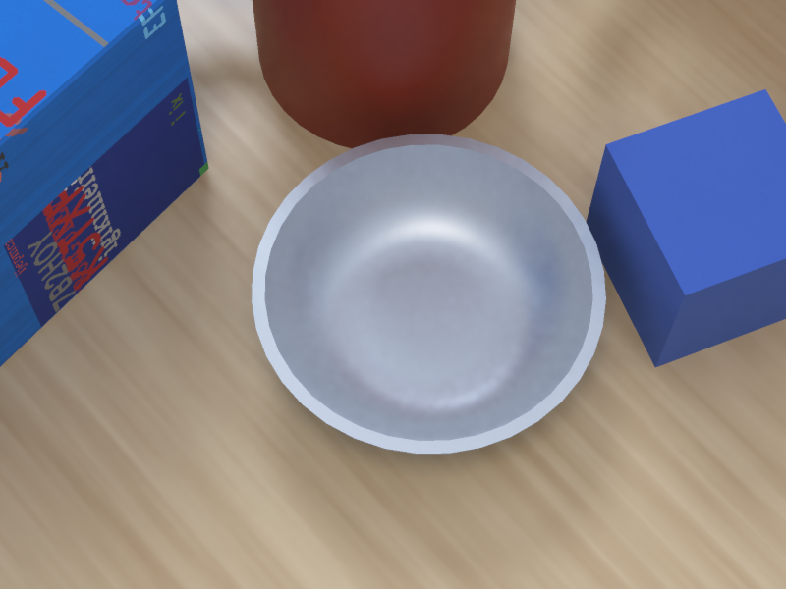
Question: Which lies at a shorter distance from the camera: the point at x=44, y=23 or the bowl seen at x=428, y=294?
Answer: the point at x=44, y=23

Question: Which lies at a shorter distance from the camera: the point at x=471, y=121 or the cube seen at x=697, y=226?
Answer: the cube seen at x=697, y=226

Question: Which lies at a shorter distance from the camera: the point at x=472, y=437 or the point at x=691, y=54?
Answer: the point at x=472, y=437

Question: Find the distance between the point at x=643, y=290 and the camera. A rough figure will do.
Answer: approx. 371mm

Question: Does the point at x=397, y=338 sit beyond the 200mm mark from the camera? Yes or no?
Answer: yes

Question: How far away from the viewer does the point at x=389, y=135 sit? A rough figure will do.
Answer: approx. 400mm

